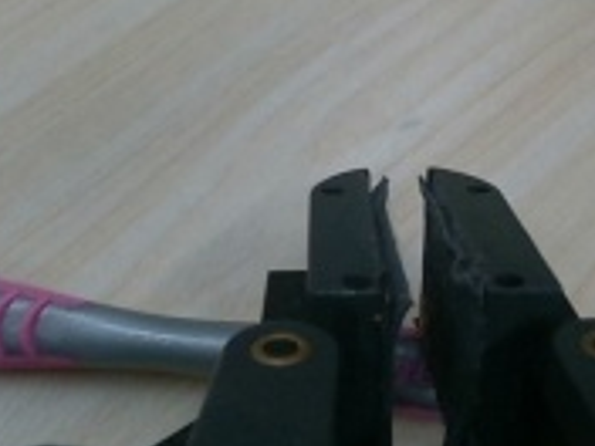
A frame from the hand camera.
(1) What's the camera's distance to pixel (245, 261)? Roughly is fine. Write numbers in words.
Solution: twelve centimetres
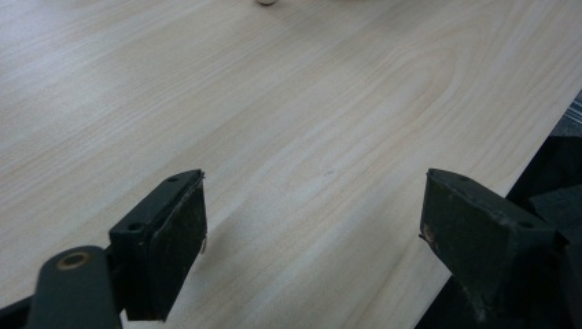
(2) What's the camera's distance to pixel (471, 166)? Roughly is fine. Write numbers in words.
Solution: thirteen centimetres
